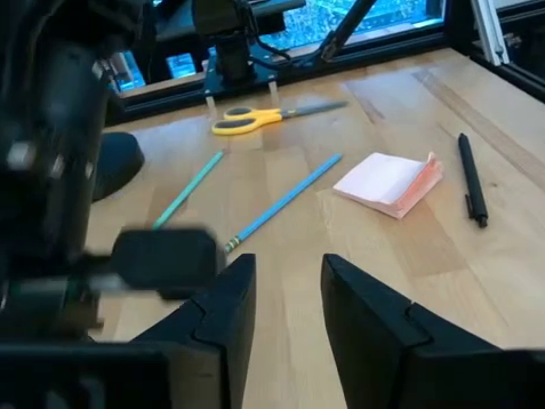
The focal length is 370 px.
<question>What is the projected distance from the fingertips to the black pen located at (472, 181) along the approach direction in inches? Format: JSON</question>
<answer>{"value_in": 9.0}</answer>
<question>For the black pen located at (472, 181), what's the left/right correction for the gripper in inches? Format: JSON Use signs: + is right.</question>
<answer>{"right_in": 7.4}</answer>
